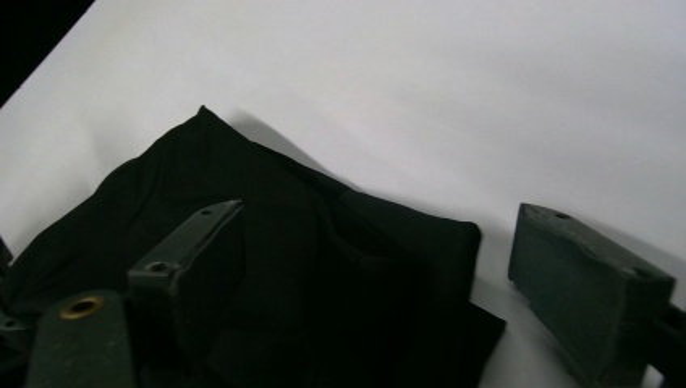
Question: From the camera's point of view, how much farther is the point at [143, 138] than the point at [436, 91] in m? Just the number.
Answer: 0.099

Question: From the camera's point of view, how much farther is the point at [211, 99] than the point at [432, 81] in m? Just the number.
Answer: 0.074

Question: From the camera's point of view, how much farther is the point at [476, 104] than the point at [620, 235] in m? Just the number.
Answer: 0.036

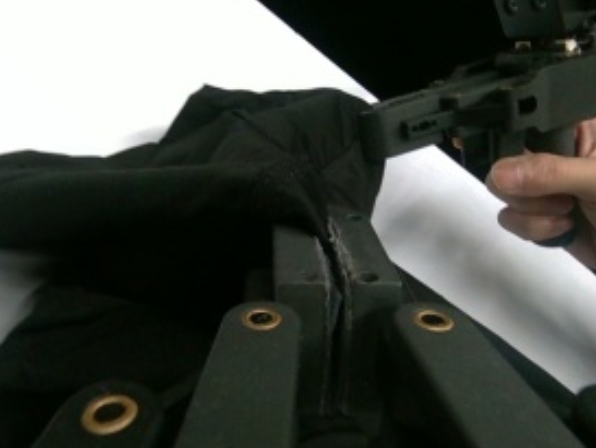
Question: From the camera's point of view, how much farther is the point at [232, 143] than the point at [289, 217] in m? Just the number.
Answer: 0.096

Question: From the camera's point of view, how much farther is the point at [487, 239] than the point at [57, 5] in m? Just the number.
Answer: 0.076

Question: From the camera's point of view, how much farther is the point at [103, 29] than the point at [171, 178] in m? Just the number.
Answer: 0.185

